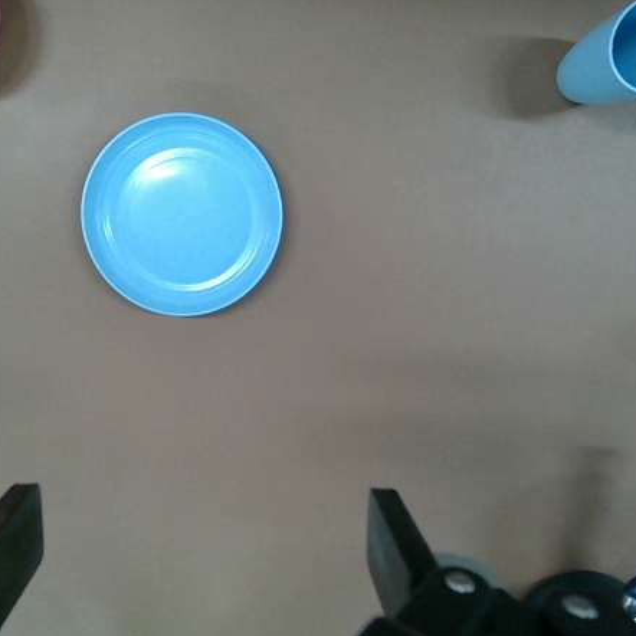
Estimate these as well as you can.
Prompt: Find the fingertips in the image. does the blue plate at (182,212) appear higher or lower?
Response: Higher.

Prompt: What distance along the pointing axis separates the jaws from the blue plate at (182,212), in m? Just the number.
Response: 0.41

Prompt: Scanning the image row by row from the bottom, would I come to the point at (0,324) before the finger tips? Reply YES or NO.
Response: NO.

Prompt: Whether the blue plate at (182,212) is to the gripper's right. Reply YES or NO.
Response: NO.

